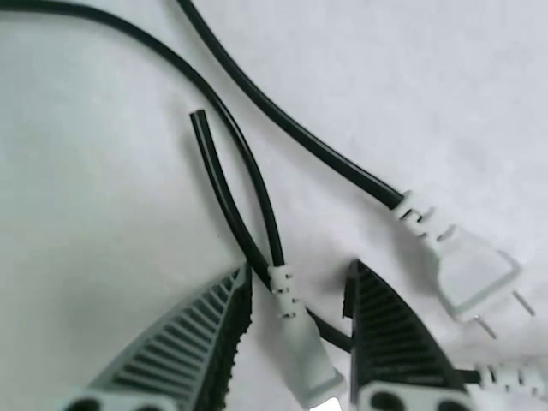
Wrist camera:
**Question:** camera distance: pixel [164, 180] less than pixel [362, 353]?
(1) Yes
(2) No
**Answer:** 2

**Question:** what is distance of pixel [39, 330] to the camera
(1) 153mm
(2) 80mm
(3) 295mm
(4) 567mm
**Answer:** 1

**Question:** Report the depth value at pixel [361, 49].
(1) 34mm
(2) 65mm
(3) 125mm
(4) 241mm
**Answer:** 3

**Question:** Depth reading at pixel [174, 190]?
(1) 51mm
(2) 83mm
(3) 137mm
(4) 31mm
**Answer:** 3

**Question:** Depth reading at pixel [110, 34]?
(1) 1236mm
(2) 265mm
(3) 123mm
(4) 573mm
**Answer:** 3

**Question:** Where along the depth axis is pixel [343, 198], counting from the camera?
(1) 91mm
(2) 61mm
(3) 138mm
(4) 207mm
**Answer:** 3

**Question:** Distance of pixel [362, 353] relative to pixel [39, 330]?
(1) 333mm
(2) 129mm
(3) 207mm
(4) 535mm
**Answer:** 2

